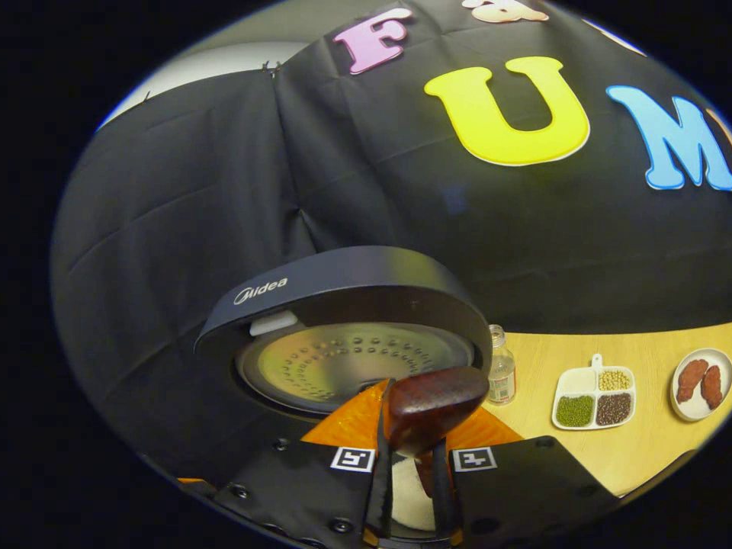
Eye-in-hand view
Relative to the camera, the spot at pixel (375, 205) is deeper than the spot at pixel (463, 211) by 16 centimetres.
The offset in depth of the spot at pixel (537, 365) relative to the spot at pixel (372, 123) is -19 centimetres.
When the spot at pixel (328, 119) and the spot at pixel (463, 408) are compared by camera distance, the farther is the spot at pixel (328, 119).
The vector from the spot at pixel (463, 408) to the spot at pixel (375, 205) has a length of 70 centimetres.
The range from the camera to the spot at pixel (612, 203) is 28 centimetres.
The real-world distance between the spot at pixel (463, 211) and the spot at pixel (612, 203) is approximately 36 centimetres.
